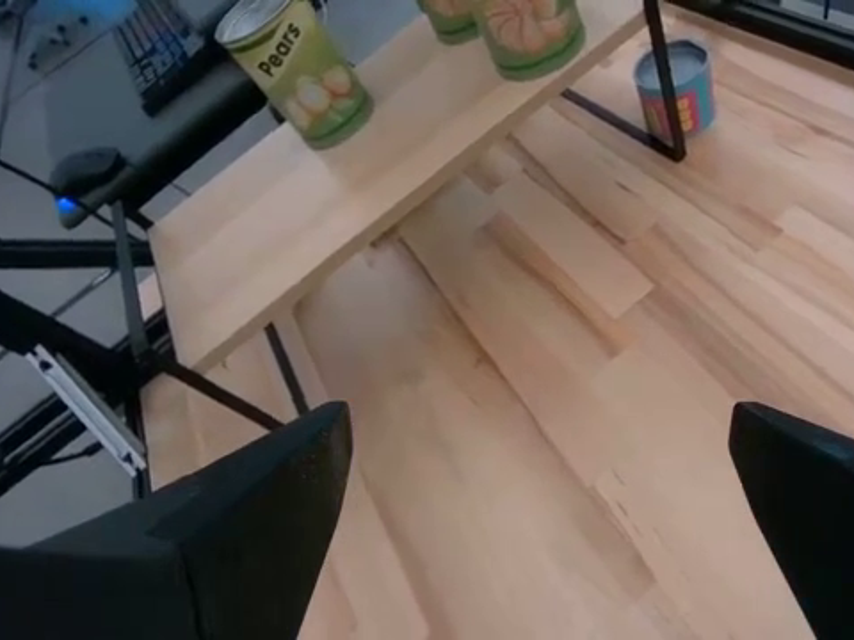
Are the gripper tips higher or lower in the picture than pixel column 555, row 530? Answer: Higher
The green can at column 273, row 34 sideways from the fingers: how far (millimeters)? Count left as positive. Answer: 156
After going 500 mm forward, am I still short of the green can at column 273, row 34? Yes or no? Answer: No
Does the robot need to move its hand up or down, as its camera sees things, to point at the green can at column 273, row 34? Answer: up
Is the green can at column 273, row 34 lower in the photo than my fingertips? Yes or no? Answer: No
